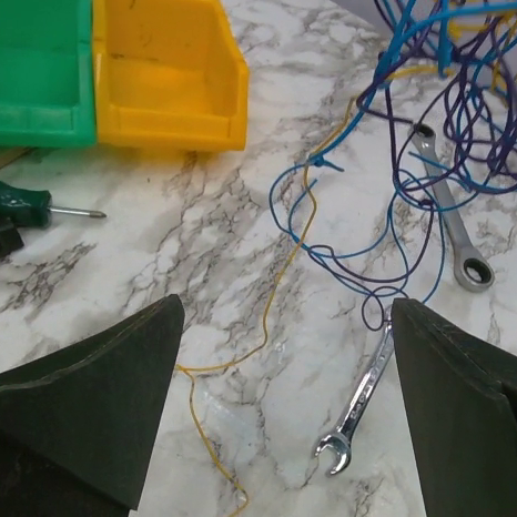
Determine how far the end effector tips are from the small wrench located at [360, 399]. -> 19 cm
